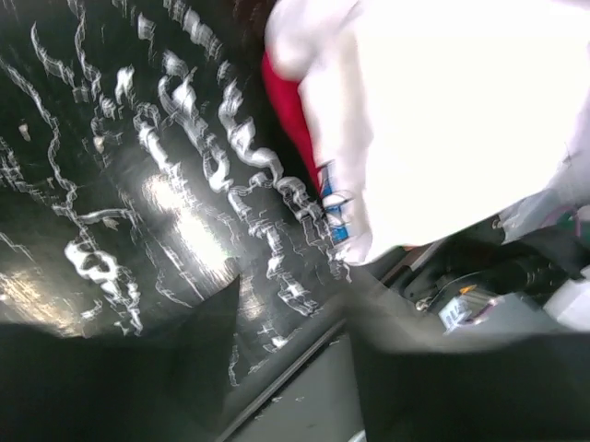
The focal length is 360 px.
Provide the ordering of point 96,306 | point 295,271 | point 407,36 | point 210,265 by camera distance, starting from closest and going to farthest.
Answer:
1. point 407,36
2. point 96,306
3. point 210,265
4. point 295,271

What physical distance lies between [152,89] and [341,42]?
0.564 ft

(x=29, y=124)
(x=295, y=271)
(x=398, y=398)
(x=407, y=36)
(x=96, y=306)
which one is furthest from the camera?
(x=295, y=271)

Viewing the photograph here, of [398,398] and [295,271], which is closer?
[398,398]

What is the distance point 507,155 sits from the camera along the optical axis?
0.31 m

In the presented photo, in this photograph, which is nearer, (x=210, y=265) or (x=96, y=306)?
(x=96, y=306)

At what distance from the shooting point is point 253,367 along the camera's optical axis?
0.10 m

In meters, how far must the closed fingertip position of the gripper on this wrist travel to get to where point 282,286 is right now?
0.23

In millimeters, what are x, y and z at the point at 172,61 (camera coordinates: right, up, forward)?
(-106, 141, 307)

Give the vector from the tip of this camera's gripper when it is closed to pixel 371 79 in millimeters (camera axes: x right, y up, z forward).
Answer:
(47, 105, 64)

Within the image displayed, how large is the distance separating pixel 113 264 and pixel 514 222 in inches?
21.27

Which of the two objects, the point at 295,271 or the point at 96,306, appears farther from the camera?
the point at 295,271

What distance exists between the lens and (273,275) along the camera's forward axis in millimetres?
367

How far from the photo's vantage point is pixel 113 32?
285 mm

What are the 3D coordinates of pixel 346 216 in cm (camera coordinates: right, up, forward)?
(4.2, 0.6, 30.2)

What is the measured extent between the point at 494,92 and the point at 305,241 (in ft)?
0.70

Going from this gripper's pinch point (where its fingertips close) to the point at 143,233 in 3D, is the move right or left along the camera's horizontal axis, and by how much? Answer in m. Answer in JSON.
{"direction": "left", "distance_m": 0.130}

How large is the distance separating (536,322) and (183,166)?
0.60 meters

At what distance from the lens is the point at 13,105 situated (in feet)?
0.85

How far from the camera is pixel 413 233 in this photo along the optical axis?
278 millimetres

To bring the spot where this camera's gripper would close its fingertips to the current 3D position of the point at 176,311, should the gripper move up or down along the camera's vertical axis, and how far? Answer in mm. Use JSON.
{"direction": "down", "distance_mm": 60}

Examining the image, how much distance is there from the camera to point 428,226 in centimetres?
28.5

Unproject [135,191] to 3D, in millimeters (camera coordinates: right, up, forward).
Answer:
(-136, 27, 303)

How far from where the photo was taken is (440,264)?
0.46 metres

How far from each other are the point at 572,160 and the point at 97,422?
2.477 ft

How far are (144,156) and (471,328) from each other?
48.1cm

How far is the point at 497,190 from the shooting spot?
322 millimetres
